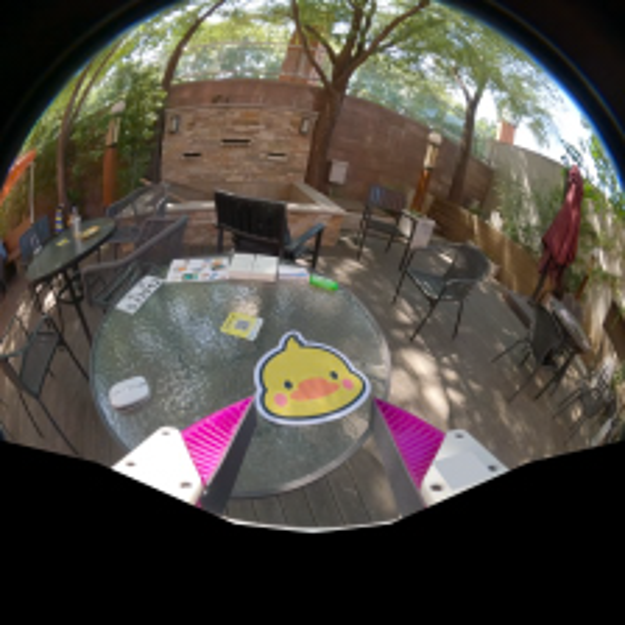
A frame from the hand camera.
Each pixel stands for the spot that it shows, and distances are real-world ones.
Query: Calculate the distance from point [481, 272] to point [182, 305].
Result: 197.8 cm.
Query: So how far away from us is point [182, 305] in this picture?
Result: 60.0 cm.
Query: Is point [311, 358] nearer than 30 cm to the camera or not? (Y/N)
Result: N.
Query: distance from camera to point [316, 364]?
Result: 53.5 cm.
Query: Relative to the camera, is point [202, 375] farther off than point [260, 230]? (Y/N)
Result: N.
Query: Point [305, 129] is how far from the camera?
Result: 327.3 cm.
